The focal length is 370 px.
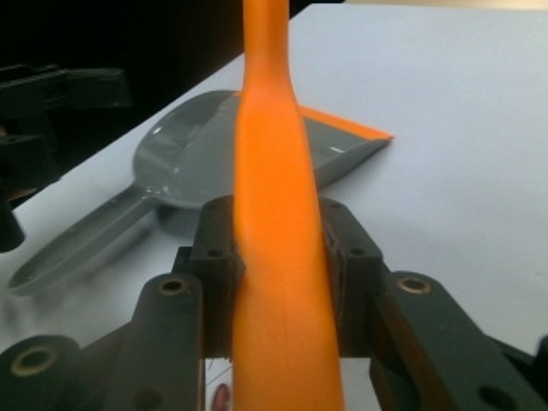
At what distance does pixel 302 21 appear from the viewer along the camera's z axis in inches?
18.21

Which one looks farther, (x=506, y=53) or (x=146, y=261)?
(x=506, y=53)

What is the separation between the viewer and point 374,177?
0.804 ft

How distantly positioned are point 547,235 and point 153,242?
0.229 metres

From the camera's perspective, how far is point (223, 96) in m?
0.366

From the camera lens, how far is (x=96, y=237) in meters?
0.229

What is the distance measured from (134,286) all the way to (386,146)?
0.635ft

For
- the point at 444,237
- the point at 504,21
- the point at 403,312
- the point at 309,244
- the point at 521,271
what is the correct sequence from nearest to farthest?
the point at 403,312 → the point at 309,244 → the point at 521,271 → the point at 444,237 → the point at 504,21

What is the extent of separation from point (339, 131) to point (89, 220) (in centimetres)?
18.8

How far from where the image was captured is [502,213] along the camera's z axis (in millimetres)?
200

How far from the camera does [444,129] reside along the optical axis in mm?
256

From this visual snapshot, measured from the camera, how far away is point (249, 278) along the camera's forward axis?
0.080m

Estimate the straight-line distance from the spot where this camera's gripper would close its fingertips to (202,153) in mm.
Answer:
223

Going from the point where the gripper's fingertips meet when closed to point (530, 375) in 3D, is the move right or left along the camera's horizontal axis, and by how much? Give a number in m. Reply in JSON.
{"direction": "right", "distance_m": 0.042}

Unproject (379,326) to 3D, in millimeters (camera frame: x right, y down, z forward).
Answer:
(20, 23, 74)

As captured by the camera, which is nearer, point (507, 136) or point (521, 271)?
point (521, 271)

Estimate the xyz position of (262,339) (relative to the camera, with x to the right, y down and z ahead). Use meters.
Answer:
(-0.002, 0.027, 0.074)

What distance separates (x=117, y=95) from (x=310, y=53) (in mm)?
233

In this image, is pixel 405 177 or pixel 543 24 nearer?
pixel 405 177

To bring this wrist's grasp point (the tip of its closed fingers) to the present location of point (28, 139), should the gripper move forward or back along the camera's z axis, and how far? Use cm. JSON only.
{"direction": "forward", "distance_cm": 2.9}

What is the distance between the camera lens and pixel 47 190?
370 millimetres

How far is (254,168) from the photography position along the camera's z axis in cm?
8.3

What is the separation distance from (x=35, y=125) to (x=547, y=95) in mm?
324

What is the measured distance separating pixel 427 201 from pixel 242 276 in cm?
16.8

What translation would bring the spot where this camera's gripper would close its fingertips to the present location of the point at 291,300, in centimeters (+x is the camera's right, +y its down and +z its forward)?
(0.5, 1.3, -3.5)

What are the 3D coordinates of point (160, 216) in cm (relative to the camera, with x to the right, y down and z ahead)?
(-8.8, 0.9, 28.1)

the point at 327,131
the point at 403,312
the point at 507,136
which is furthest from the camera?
the point at 327,131
